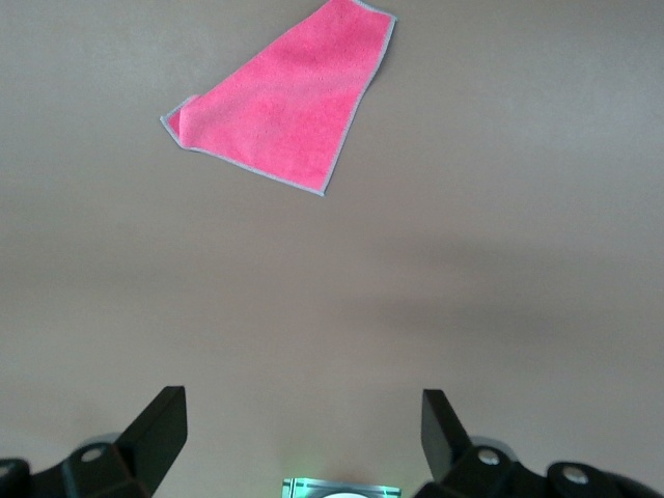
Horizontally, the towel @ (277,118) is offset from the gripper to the left.
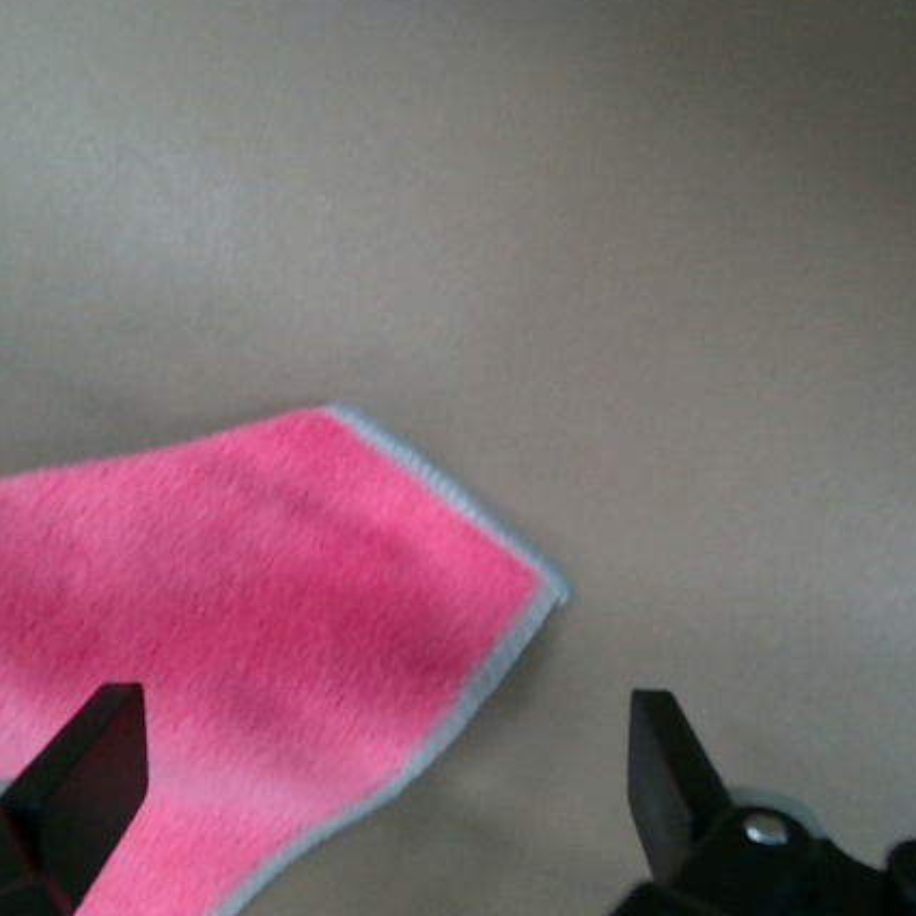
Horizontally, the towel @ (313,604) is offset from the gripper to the left.
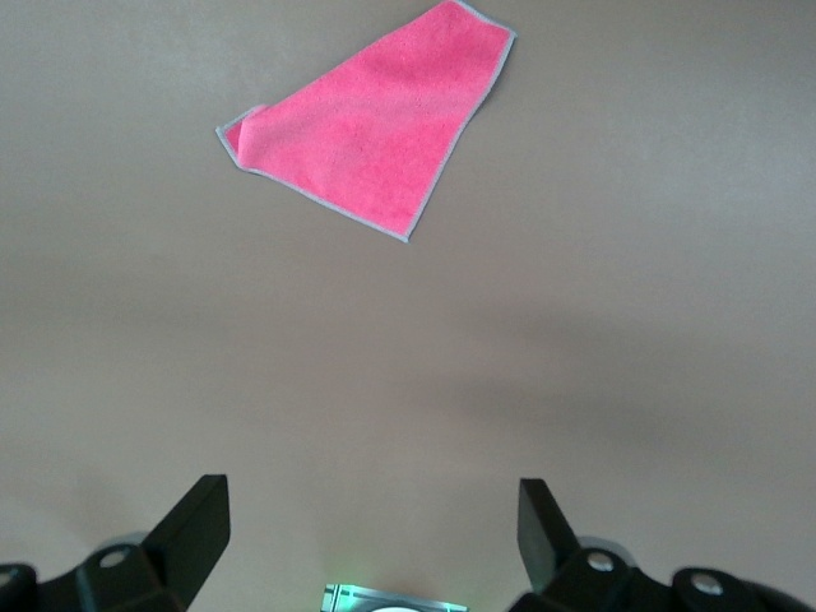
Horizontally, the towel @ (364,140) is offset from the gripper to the left.
